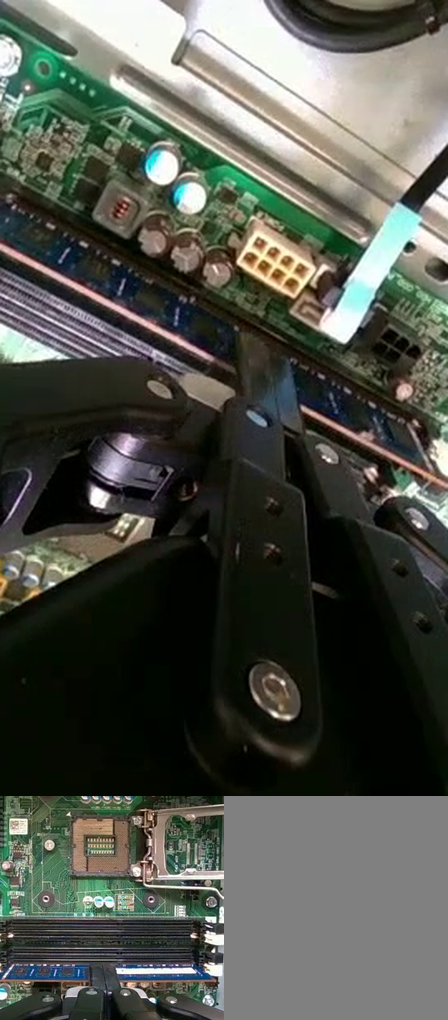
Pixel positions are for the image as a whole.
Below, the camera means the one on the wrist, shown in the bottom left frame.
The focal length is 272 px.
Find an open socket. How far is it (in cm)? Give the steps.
Pixel: (100, 844)
Endpoints: (72, 845), (129, 846)
Span in pixels = √((129 − 72)² + (846 − 845)²) = 57 px
Physical span ≈ 4.0 cm
Depth = focal length × physical span ÷ span in pixels = 272 × 4.0 ÷ 57 = 19.1 cm
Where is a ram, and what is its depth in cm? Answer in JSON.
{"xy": [48, 971], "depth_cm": 17.6}
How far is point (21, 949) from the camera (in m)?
0.190
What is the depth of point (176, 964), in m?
0.184
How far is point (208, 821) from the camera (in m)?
0.191
